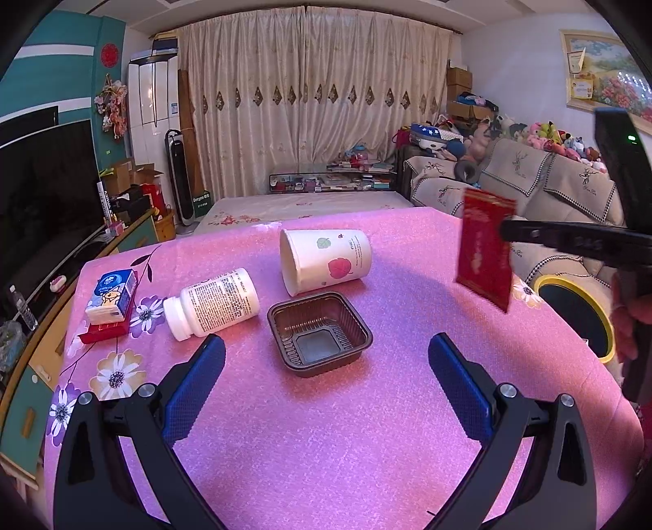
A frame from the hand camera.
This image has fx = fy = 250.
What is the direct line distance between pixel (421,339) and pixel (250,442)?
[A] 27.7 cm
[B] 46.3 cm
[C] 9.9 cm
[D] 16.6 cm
D
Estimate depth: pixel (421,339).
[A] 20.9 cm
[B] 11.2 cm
A
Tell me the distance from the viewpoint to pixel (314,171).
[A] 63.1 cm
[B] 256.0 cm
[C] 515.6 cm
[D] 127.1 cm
B
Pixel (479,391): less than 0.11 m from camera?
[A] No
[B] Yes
B
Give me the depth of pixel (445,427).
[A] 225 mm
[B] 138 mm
B
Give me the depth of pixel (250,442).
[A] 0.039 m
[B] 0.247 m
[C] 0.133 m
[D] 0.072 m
C
